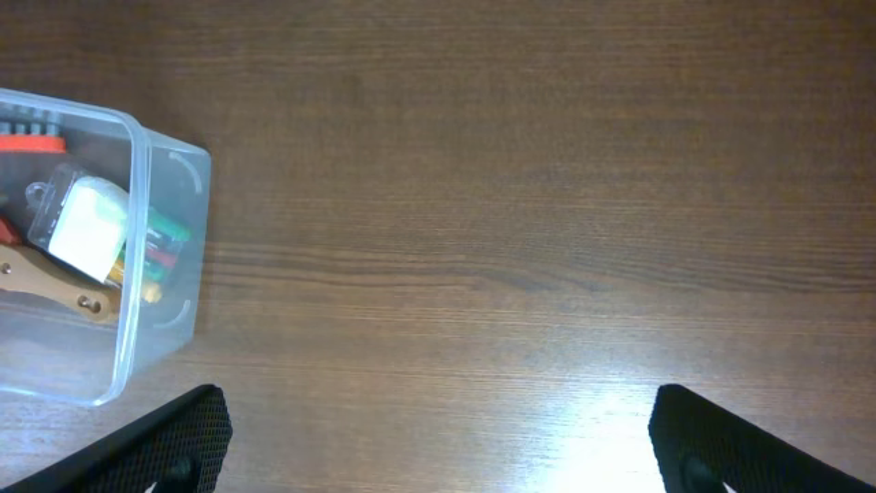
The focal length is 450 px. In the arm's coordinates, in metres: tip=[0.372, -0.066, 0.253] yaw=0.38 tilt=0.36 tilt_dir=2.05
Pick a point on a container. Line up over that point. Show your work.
Container: at (71, 358)
Spot straight below the gripper: (447, 266)
Error right in the picture ≈ -0.326 m
Error up in the picture ≈ -0.085 m
Picture right, in the arm's axes = (cos(yaw), sin(yaw)) = (cos(0.38), sin(0.38)) = (0.929, 0.371)
Picture up, in the arm's axes = (-sin(yaw), cos(yaw)) = (-0.371, 0.929)
Move = error right × picture right + error up × picture up = -0.326 × (0.929, 0.371) + (-0.085) × (-0.371, 0.929) = (-0.271, -0.200) m
Target = tip + move = (0.372, -0.066) + (-0.271, -0.200) = (0.101, -0.266) m
Length of the move = √((-0.271)² + (-0.200)²) = 0.337 m
Lined up before the move (within 0.02 m)? 0.337 ≥ 0.02, so no
